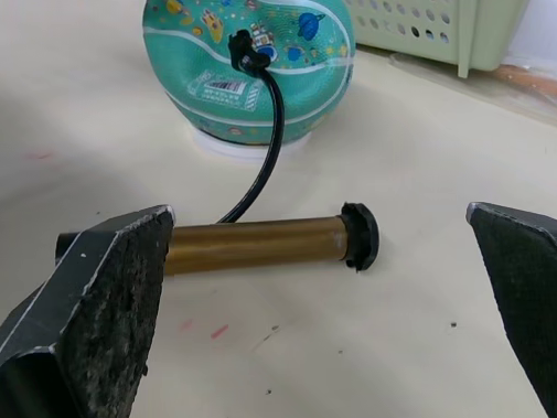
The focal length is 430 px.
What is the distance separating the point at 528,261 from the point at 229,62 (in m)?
0.289

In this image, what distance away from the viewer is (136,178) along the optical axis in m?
0.346

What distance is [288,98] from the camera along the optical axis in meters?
0.314

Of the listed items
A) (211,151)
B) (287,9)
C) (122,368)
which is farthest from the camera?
(211,151)

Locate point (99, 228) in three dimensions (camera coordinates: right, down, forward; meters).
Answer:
(-0.032, 0.003, 0.078)

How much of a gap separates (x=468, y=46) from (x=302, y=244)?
36.5 centimetres

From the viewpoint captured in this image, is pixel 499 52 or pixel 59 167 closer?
pixel 59 167

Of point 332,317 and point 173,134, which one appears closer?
point 332,317

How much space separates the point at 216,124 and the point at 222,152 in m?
0.039

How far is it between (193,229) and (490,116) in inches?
14.26

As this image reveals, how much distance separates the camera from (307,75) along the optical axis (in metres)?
0.310

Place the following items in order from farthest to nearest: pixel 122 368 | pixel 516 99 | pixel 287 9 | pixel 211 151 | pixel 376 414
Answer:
pixel 516 99
pixel 211 151
pixel 287 9
pixel 376 414
pixel 122 368

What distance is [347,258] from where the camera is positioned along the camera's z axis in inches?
10.98

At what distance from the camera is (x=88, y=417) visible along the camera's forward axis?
6.3 cm

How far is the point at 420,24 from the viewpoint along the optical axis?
1.651 ft

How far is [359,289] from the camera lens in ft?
0.903

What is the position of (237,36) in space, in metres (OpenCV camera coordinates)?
(-0.031, -0.132, 0.326)

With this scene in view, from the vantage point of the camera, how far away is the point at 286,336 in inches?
9.82

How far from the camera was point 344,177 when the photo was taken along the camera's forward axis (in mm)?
362

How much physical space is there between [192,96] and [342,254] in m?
0.164

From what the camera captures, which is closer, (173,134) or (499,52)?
(173,134)

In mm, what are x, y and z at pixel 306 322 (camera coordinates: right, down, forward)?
(16, 66, 257)

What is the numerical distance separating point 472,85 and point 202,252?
41.0 centimetres
